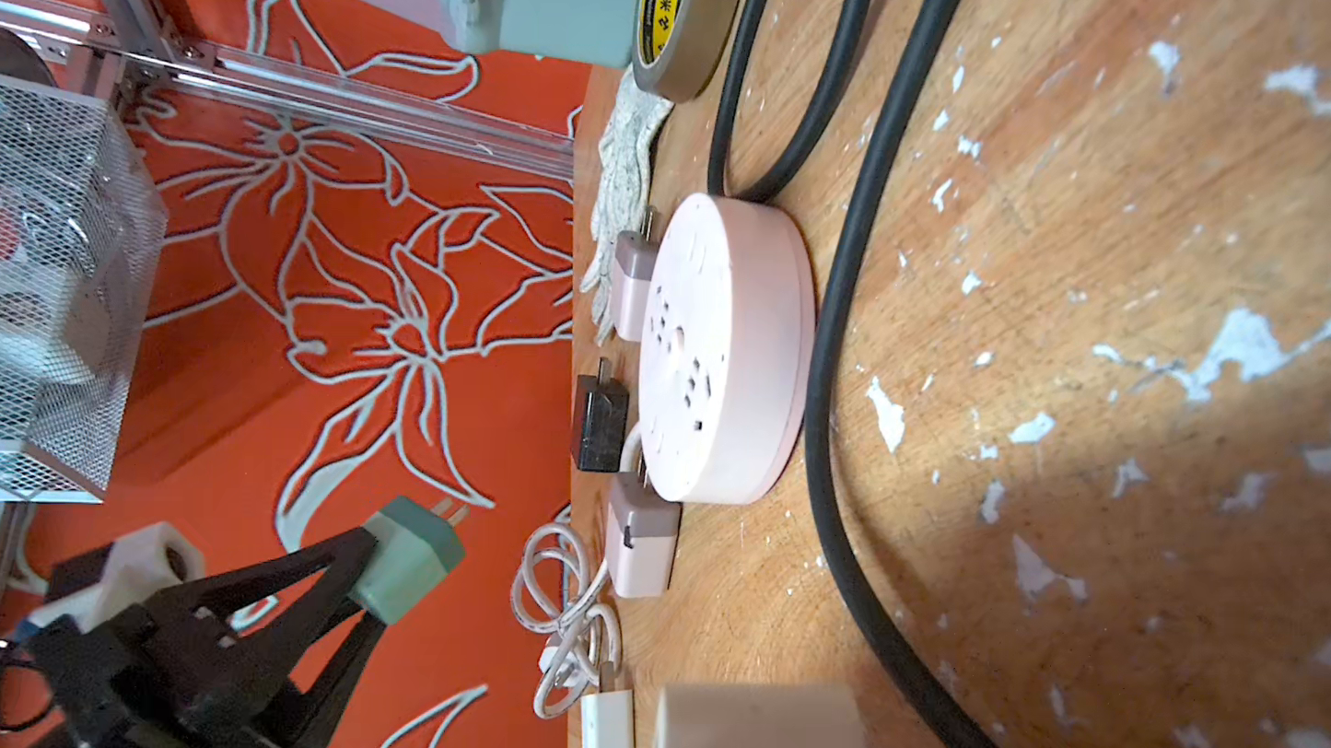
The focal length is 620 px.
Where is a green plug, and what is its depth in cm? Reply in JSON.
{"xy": [412, 559], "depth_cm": 29.3}
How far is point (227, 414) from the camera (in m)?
0.553
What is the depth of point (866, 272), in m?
0.168
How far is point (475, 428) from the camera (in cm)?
64.3
